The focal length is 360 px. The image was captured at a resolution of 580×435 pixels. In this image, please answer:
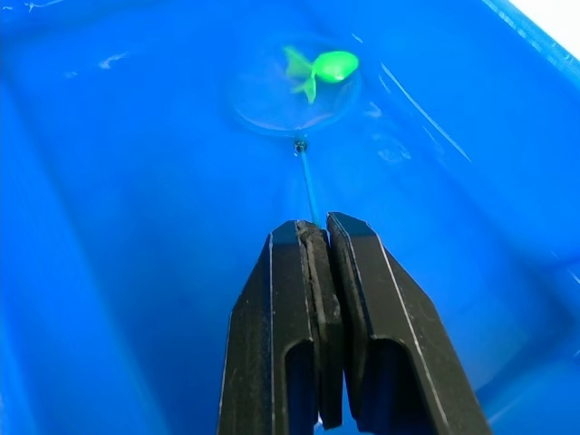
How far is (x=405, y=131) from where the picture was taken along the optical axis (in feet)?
0.55

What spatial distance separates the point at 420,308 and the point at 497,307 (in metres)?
0.09

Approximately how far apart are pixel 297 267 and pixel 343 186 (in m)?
0.09

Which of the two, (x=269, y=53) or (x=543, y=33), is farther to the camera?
(x=269, y=53)

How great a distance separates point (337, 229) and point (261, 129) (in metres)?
0.10

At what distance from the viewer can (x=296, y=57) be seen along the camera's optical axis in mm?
176

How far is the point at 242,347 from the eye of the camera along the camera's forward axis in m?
0.06

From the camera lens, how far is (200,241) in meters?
0.14

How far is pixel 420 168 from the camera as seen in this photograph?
161 millimetres

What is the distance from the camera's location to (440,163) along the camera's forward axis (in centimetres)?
16.2

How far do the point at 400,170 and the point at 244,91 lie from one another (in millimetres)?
82

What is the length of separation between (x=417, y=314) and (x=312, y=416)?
25mm

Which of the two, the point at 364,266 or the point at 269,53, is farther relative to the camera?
the point at 269,53

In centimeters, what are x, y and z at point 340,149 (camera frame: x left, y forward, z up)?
(-2.2, 16.1, 2.9)

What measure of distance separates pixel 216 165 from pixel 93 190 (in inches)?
1.99

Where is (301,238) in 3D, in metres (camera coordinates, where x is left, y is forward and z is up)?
(-0.002, 0.078, -0.005)

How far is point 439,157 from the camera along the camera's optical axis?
0.533 ft

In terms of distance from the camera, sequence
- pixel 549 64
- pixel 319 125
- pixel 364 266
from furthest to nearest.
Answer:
pixel 319 125 > pixel 549 64 > pixel 364 266

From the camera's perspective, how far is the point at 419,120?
167 millimetres

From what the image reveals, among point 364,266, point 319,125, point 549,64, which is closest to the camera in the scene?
point 364,266

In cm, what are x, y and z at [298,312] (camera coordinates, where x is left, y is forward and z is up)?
(-0.1, 5.9, -1.6)

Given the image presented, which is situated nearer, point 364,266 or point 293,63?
point 364,266

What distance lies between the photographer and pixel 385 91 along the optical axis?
6.80 inches
